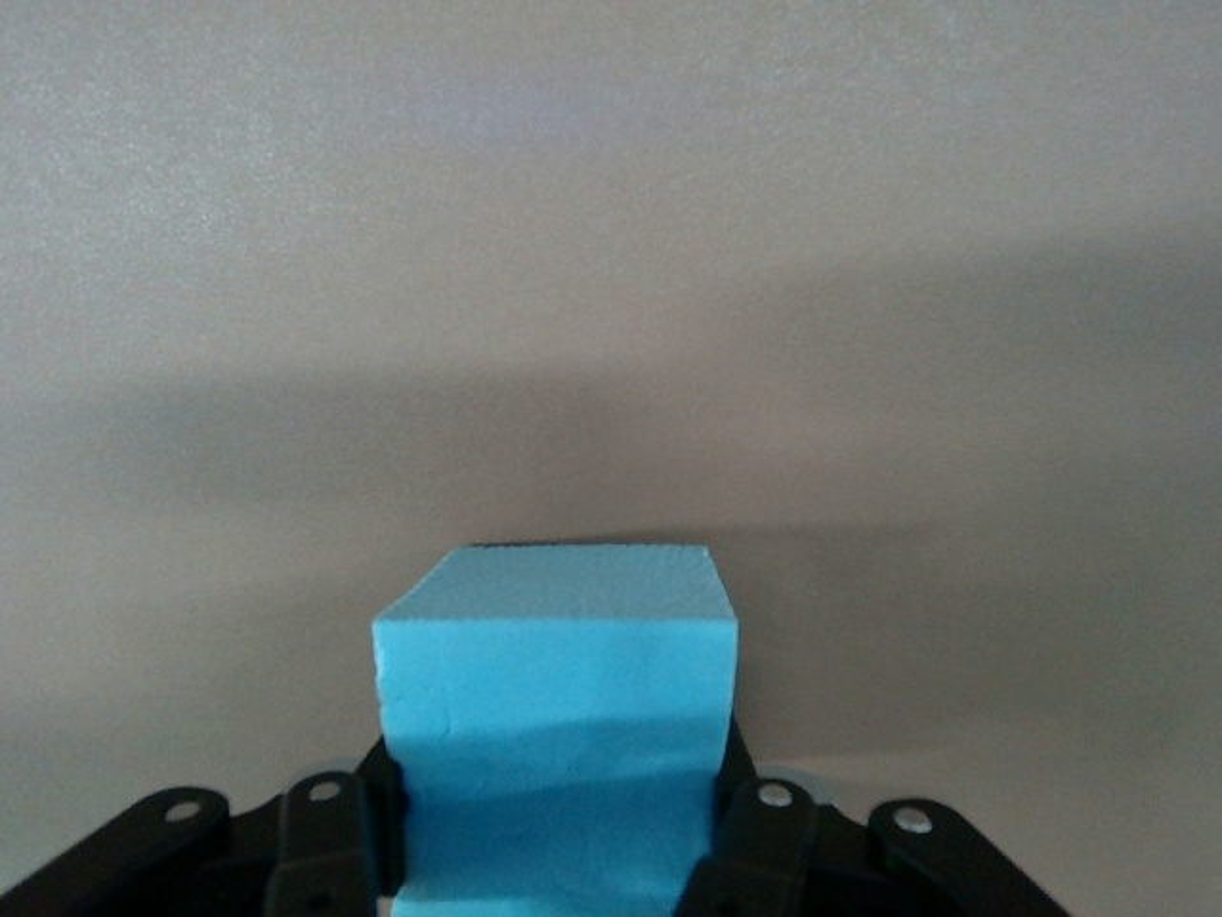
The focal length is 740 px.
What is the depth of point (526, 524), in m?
0.171
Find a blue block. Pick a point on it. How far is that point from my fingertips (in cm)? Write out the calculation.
Where the fingertips would meet: pixel (570, 746), depth ≈ 16.4 cm
Blue block: pixel (558, 677), depth ≈ 11.8 cm
Forward = object depth - fingertip depth = 11.8 - 16.4 = -4.6 cm
Right of the fingertips ≈ 0.1 cm
Down from the fingertips ≈ -2.9 cm
Straight-line distance = sqrt(forward^2 + right^2 + down^2) = sqrt((-4.6)^2 + 0.1^2 + (-2.9)^2) = 5.4 cm
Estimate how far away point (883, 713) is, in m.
0.184
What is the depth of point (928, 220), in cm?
14.7
